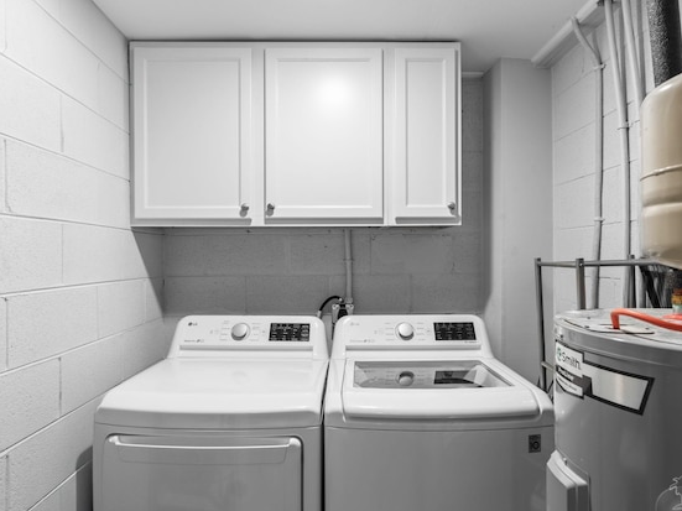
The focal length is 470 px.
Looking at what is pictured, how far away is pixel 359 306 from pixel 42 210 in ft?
4.82

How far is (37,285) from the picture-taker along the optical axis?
1387 mm

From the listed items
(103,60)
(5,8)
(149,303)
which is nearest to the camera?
(5,8)

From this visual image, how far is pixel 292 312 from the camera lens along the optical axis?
2419 millimetres

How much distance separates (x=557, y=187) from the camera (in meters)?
2.20

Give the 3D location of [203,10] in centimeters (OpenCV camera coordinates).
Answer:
(-52, -93, 180)

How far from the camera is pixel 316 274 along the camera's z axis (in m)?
2.42

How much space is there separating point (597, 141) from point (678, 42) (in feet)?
1.95

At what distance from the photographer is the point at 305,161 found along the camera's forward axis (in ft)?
6.67

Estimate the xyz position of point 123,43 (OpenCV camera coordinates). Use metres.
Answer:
(-0.92, -0.90, 2.00)

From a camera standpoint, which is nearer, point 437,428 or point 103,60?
point 437,428

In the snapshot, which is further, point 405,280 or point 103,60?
point 405,280

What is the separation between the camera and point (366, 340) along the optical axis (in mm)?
2089

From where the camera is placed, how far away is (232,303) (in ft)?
7.94

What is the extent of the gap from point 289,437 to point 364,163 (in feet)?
3.75

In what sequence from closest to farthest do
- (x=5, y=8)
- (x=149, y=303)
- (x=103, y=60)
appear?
1. (x=5, y=8)
2. (x=103, y=60)
3. (x=149, y=303)

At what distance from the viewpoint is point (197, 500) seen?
1.43m

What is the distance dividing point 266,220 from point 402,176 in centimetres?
62

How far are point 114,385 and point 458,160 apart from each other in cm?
169

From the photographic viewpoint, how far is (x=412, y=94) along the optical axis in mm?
2026

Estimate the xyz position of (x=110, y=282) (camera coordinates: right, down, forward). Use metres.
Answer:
(-0.90, 0.11, 1.84)

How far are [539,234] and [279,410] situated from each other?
1487 millimetres
